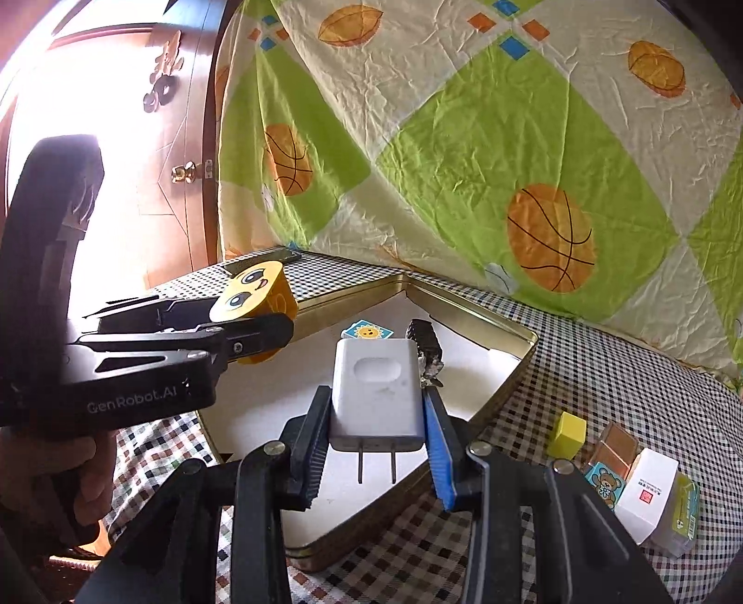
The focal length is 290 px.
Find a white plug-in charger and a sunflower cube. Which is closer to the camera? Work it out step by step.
White plug-in charger: at (377, 399), depth ≈ 10.8 cm
Sunflower cube: at (362, 330), depth ≈ 27.0 cm
Compare the depths: 10.8 < 27.0
Closer: white plug-in charger
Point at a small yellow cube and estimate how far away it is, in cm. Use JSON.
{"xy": [569, 435], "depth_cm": 17.2}
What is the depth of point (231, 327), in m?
0.118
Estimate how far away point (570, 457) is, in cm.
17.2
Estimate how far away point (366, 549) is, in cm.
12.6
